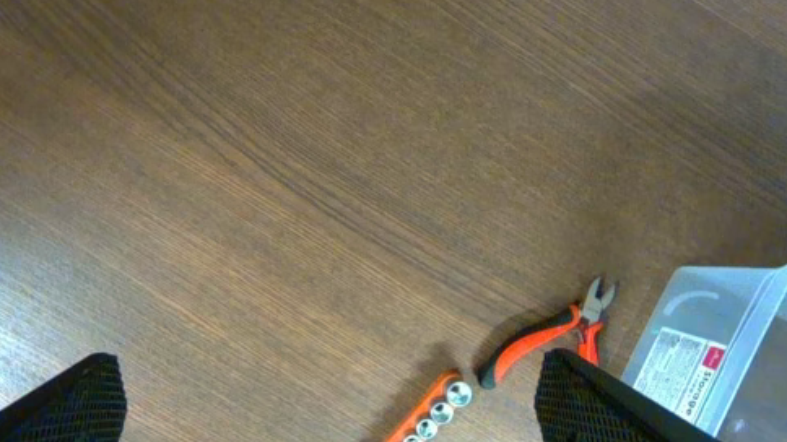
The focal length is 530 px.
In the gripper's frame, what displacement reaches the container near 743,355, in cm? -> right 20.8, down 11.9 and forward 13.2
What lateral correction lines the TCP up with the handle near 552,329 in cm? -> right 14.6
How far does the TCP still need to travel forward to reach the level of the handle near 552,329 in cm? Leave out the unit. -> 20.7
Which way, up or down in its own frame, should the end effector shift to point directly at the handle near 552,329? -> down
